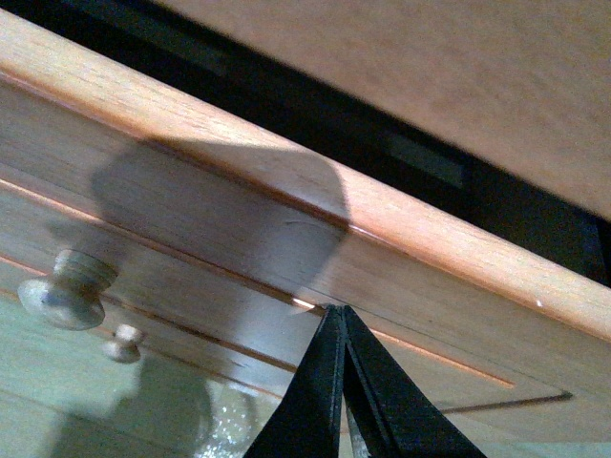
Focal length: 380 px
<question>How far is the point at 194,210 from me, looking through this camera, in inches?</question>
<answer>Approximately 3.0 inches.</answer>
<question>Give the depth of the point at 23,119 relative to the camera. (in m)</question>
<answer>Approximately 0.066 meters.</answer>
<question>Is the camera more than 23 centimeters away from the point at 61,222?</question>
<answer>No.</answer>
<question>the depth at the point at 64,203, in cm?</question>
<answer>Approximately 8.7 centimeters.</answer>
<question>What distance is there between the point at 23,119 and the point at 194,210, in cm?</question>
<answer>Approximately 3.3 centimeters.</answer>
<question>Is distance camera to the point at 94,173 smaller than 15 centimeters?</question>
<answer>Yes.</answer>
